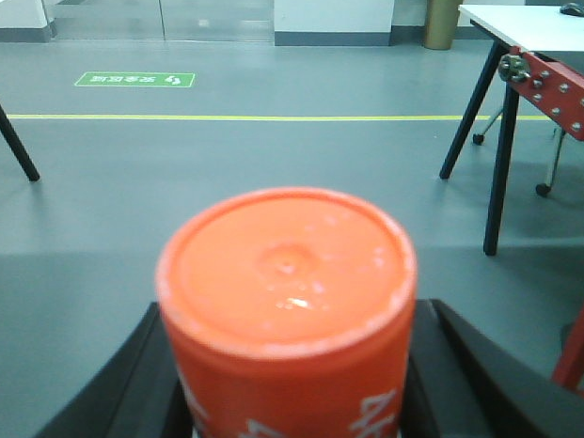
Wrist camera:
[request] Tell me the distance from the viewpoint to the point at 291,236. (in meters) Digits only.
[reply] 0.091
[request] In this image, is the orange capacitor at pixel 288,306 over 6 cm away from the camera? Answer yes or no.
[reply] Yes
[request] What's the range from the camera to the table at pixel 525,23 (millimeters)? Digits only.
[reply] 1443
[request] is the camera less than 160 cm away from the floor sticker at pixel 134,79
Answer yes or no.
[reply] No
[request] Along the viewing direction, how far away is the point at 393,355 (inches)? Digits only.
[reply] 3.4
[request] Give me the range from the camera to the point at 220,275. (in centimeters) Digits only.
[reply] 8.4
